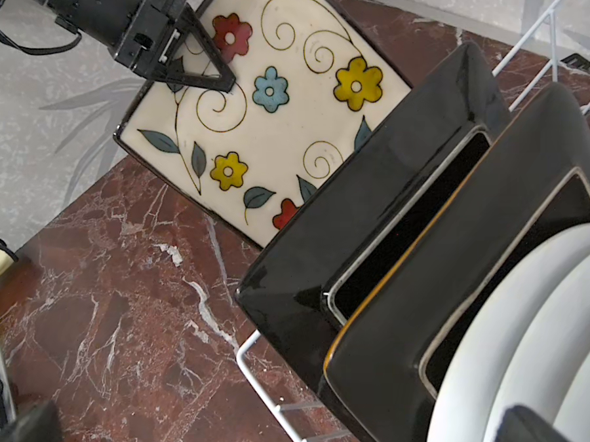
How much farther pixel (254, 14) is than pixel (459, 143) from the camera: eleven centimetres.
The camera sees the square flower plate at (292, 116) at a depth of forty-two centimetres.
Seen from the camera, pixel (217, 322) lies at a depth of forty-nine centimetres.
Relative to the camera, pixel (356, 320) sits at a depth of twenty-two centimetres.
